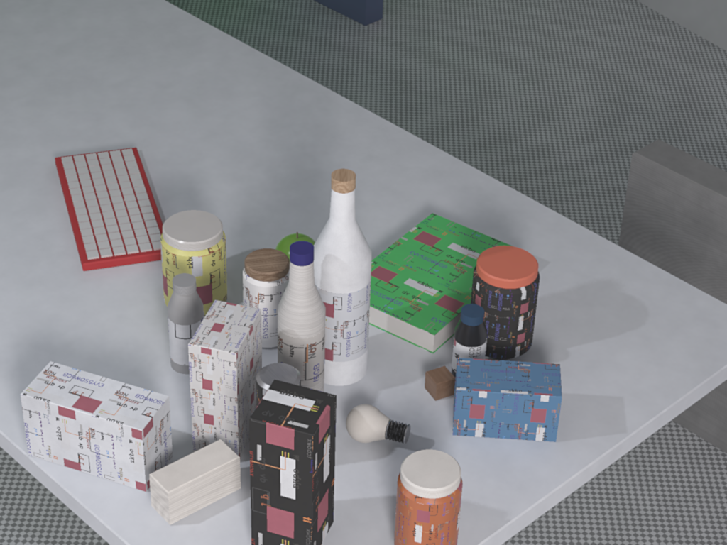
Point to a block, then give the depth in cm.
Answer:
[194,481], 180.4 cm

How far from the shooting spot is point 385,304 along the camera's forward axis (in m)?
2.123

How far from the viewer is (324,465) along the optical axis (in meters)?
1.730

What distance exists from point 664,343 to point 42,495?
5.018 ft

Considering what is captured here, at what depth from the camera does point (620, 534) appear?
3.117 metres

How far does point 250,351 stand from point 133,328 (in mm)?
306

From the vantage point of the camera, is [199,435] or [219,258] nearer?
[199,435]

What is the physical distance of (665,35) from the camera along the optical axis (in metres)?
4.912

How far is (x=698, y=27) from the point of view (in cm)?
491.1

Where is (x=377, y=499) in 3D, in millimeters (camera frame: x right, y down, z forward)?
(17, 273, 1859)

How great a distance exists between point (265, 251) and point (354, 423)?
281 millimetres

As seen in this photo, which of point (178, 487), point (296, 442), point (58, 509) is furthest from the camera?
point (58, 509)

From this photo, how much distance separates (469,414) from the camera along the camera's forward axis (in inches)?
76.15

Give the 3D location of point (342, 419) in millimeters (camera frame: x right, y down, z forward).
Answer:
(-27, 187, 1975)

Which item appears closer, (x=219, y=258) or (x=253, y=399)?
(x=253, y=399)

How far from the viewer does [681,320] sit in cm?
216.6

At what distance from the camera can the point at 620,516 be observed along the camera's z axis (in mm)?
3159

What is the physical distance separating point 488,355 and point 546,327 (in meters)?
0.114
